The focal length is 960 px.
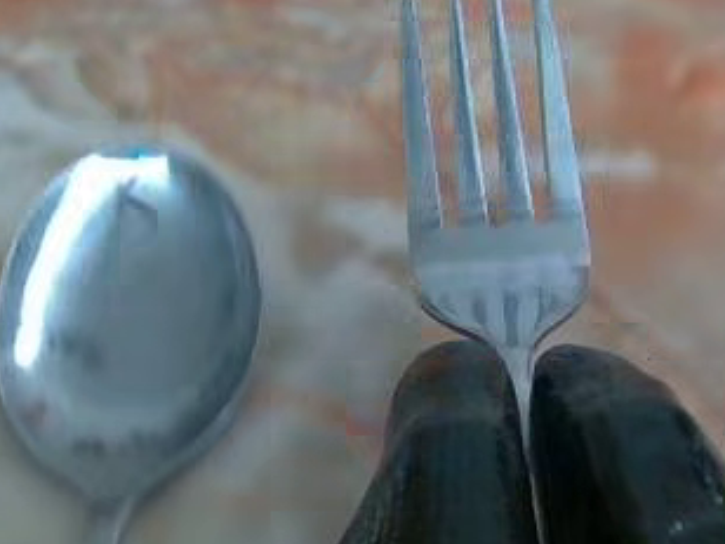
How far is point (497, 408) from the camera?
0.273 ft

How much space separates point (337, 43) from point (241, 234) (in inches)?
2.84

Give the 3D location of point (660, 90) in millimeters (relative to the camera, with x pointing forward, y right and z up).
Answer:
(186, 59, 36)

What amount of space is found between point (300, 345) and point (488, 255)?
0.034 m

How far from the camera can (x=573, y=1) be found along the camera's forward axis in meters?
0.214

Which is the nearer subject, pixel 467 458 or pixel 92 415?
pixel 467 458

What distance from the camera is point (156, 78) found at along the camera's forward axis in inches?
8.23

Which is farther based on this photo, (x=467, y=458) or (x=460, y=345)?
(x=460, y=345)

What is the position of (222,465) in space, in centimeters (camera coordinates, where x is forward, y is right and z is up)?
(13.4, -2.0, -2.7)

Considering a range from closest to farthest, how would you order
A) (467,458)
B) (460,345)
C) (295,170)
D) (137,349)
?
(467,458)
(460,345)
(137,349)
(295,170)

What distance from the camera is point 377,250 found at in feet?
0.528

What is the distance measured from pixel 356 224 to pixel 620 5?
0.089 meters

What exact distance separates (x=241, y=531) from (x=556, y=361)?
5.1cm

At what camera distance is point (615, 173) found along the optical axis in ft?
0.556

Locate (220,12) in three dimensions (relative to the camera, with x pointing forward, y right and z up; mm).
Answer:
(227, -33, 60)

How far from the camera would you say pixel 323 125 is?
19.0cm

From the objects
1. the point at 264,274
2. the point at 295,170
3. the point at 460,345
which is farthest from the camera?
the point at 295,170

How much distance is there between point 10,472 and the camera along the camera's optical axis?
0.138 metres

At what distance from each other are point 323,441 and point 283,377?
1.4 centimetres

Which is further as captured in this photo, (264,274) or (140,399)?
(264,274)

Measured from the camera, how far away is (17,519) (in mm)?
132

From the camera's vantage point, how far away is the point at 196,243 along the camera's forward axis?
0.145 meters
